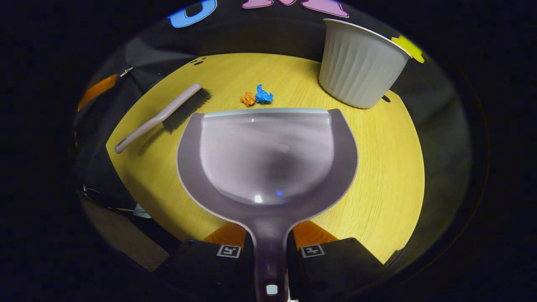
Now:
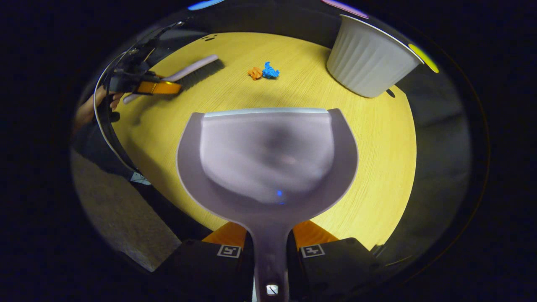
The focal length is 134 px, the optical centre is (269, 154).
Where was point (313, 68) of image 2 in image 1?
[306, 87]
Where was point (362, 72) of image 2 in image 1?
[357, 83]
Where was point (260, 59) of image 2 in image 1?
[251, 82]
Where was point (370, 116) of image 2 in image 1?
[371, 128]
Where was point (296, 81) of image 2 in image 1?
[292, 102]
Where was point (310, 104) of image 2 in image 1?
hidden
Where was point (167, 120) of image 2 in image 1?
[164, 152]
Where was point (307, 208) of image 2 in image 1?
on the gripper
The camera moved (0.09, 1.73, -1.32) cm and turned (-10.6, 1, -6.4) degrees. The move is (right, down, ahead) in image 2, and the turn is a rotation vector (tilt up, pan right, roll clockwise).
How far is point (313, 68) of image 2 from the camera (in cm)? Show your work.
In image 1: (306, 87)
Lens distortion: too large to triangulate
Depth ≈ 28.7 cm
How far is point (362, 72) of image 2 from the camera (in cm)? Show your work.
In image 1: (357, 83)
Lens distortion: too large to triangulate
Depth ≈ 19.0 cm
